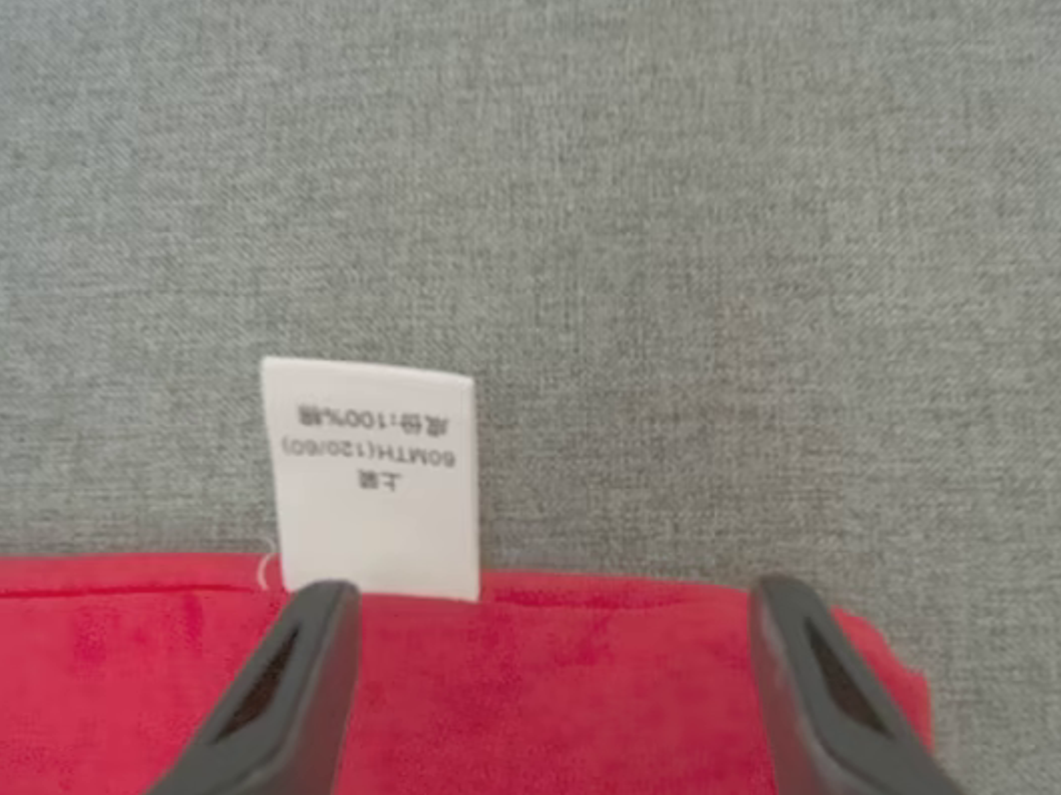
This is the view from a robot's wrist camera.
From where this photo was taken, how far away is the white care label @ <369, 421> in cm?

11.3 cm

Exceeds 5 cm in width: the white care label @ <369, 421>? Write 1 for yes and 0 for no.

0

